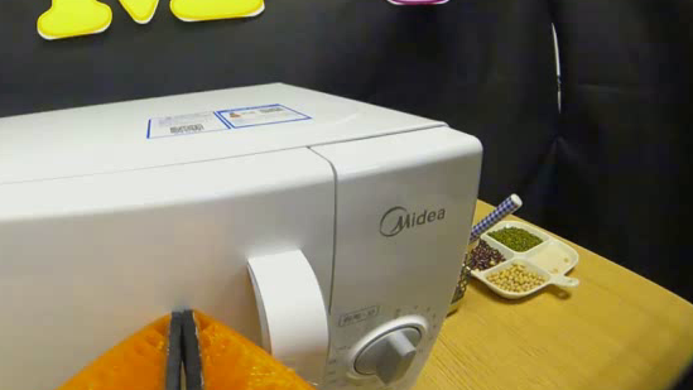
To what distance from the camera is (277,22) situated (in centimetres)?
58.8

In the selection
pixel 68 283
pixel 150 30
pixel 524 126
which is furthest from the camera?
pixel 524 126

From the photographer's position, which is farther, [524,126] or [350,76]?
[524,126]

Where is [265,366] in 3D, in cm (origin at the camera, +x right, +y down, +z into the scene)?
(-1.9, 5.9, 11.0)

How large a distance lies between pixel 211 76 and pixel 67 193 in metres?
0.512

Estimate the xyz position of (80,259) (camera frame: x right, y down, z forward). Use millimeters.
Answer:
(-84, 27, 110)

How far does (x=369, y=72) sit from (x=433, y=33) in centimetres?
15.5

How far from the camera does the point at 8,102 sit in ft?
1.330

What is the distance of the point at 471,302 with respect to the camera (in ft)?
1.372

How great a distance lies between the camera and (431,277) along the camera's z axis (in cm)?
18.8

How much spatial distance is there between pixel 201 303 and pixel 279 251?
3.6 centimetres

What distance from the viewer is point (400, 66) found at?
0.696 metres

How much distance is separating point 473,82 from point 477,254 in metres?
0.401

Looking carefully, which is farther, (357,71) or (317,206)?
(357,71)

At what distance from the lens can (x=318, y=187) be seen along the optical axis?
0.139 m

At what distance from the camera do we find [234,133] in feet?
0.587

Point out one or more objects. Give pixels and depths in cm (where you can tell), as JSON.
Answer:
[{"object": "round dial", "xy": [390, 352], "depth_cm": 18.7}, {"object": "light wooden table", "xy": [561, 361]}, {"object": "white box-shaped microwave oven", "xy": [92, 235], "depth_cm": 10.9}]

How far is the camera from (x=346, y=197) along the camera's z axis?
0.478ft
